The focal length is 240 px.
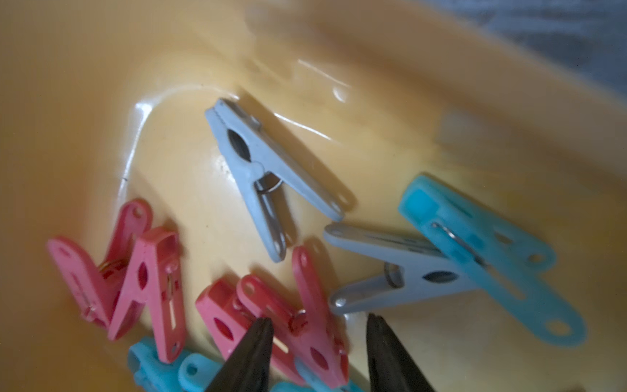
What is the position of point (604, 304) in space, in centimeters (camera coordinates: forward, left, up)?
(8.7, -10.7, -3.7)

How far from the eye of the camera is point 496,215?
0.282ft

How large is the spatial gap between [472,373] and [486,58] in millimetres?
117

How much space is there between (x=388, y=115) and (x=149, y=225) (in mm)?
104

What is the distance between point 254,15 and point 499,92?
0.086 meters

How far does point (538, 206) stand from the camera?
85mm

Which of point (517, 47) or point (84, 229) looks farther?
point (84, 229)

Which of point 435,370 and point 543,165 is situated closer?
point 543,165

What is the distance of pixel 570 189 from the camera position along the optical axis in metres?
0.082

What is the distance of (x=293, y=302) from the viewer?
10.6 cm

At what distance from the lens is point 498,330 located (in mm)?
97

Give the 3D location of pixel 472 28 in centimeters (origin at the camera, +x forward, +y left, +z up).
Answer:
(7.5, -5.1, 5.0)

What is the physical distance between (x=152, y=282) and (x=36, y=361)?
0.050 metres

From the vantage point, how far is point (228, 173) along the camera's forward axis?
9.6 centimetres

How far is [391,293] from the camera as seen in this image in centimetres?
9.0

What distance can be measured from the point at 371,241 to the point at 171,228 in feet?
0.273

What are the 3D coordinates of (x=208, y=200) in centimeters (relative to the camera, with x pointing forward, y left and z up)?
(10.0, 4.2, -0.2)

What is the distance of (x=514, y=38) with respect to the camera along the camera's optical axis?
0.074m

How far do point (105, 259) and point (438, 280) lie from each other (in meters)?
0.133

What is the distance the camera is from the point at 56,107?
0.254 feet
